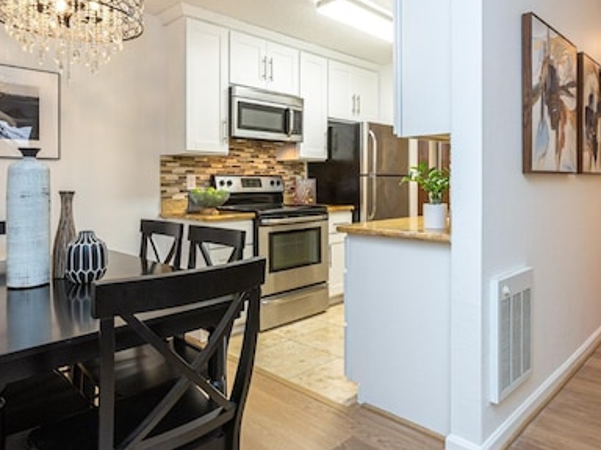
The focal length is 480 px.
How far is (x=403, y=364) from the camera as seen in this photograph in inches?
89.9

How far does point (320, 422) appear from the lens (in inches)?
91.8

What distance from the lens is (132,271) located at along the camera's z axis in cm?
211

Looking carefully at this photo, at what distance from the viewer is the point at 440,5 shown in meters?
1.96

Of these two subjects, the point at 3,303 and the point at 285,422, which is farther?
the point at 285,422

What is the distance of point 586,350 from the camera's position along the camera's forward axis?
9.89 feet

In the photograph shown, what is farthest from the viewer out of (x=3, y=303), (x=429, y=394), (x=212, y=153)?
(x=212, y=153)

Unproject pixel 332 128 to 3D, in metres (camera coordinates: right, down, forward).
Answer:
(0.32, -0.96, 4.64)

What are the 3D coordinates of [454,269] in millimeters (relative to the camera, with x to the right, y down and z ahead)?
(635, 178, 1954)

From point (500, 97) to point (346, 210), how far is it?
252 cm

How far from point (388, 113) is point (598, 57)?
233 cm

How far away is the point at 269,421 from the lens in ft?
7.72

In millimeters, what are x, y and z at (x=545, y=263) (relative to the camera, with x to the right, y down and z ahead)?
(1259, 192, 2417)

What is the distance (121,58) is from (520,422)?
3.38 metres

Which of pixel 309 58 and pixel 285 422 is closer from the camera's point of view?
pixel 285 422

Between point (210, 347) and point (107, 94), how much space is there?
9.01 ft

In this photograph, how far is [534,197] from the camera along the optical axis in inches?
89.7

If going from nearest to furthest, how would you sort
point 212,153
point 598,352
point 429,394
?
point 429,394 < point 598,352 < point 212,153

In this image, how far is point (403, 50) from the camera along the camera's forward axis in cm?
211

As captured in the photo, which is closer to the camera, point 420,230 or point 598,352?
point 420,230

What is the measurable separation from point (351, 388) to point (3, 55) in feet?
9.41

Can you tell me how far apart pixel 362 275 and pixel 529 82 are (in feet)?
3.95

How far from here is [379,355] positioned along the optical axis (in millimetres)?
2383
